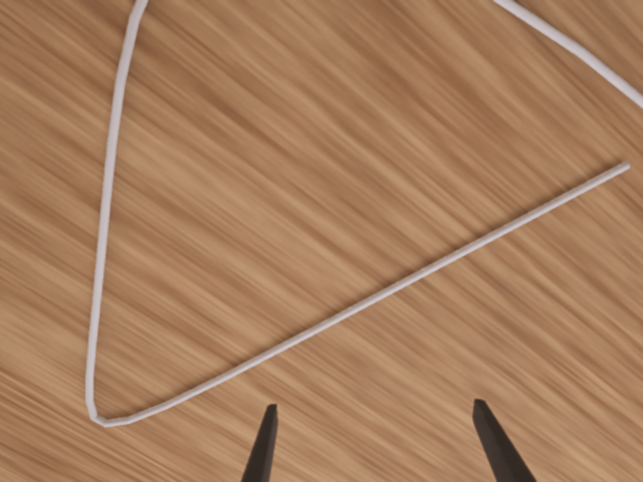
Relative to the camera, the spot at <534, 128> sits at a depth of sixteen centimetres.
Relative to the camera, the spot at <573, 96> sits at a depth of fifteen centimetres.
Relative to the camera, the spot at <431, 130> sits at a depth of sixteen centimetres.
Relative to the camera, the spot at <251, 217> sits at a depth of seventeen centimetres.
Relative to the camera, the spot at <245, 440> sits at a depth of twenty centimetres.
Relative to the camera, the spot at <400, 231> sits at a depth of seventeen centimetres.
